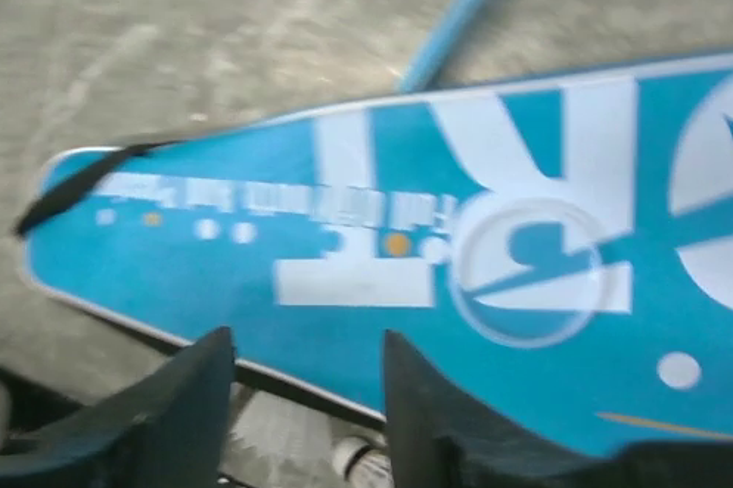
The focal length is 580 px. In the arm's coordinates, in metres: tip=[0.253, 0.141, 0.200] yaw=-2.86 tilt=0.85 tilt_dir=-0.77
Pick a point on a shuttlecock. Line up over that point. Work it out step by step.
Shuttlecock: pixel (273, 425)
Spot straight below the gripper: (471, 267)
Error right in the picture: about -0.112 m
Error up in the picture: about -0.102 m
Picture right, in the arm's axes = (cos(yaw), sin(yaw)) = (cos(-2.86), sin(-2.86)) = (-0.961, -0.278)
Picture up, in the arm's axes = (-sin(yaw), cos(yaw)) = (0.278, -0.961)
Move = error right * picture right + error up * picture up = -0.112 * (-0.961, -0.278) + (-0.102) * (0.278, -0.961) = (0.079, 0.129) m
Target = tip + move = (0.253, 0.141) + (0.079, 0.129) = (0.332, 0.270) m
Distance to move = sqrt(0.079^2 + 0.129^2) = 0.151 m
Already lined up (within 0.02 m)? 0.151 >= 0.02, so no
